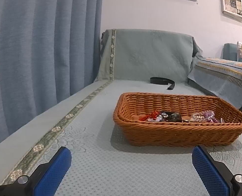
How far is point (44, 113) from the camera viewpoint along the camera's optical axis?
1.566ft

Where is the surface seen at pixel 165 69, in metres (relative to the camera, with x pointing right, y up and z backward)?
(0.354, 0.230, -1.172)

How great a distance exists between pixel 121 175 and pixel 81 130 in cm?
17.1

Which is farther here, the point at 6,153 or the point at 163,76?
the point at 163,76

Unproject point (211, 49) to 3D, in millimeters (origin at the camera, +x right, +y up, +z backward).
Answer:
(893, 500, -1270)

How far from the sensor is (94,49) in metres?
1.272

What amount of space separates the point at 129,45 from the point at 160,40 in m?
0.260

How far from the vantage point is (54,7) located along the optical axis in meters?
0.562

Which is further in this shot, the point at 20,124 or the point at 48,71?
the point at 48,71

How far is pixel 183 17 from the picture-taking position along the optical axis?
1.224 m

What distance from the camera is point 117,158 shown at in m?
0.240

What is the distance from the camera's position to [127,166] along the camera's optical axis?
221mm

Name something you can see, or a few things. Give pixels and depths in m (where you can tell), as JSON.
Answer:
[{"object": "purple bead bracelet", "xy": [208, 115]}, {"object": "black strap", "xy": [161, 80], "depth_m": 1.076}, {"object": "brown wicker basket", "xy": [181, 137], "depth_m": 0.251}, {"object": "blue curtain", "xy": [9, 41], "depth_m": 0.373}]

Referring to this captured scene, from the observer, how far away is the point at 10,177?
0.170m

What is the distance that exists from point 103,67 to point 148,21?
616mm

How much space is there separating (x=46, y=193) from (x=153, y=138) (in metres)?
0.219

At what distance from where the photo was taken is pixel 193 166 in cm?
20.8

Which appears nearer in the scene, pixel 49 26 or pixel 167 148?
pixel 167 148
